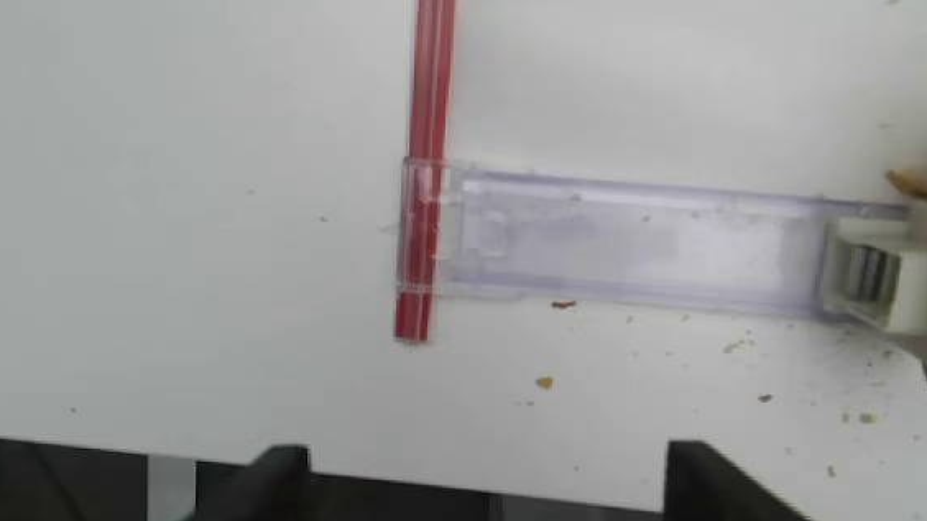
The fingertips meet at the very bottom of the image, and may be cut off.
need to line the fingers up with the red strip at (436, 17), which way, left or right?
left

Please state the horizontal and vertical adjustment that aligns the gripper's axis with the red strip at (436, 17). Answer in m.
0.012 meters left, 0.065 meters up

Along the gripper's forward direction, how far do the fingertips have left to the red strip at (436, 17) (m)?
0.133 meters

